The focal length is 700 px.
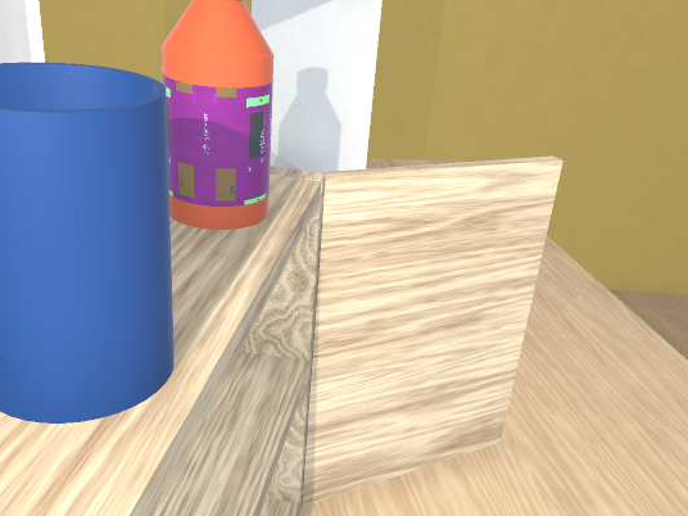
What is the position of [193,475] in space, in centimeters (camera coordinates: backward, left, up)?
(-46.5, 9.8, -14.2)

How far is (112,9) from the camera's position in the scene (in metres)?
2.53

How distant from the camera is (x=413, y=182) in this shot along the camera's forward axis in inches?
22.54

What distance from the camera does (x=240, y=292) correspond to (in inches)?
14.29

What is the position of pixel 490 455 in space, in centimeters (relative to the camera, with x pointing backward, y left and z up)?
(-76.5, -16.3, -21.9)

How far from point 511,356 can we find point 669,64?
2.32 m

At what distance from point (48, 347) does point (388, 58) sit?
97.84 inches

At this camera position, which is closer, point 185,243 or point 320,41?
point 185,243

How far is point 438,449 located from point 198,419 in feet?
1.62

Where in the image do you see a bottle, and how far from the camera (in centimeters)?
(218, 107), 39.9 centimeters

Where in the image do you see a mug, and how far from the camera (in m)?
(40, 238), 0.232 m

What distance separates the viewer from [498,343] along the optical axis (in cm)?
70.6

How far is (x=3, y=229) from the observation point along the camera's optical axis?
231 mm

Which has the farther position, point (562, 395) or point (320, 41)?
point (562, 395)

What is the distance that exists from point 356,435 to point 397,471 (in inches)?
3.30

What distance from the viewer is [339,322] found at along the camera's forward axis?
0.60 m

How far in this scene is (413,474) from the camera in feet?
2.40

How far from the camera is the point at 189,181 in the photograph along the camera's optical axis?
0.42 meters

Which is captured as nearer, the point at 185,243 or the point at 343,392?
the point at 185,243
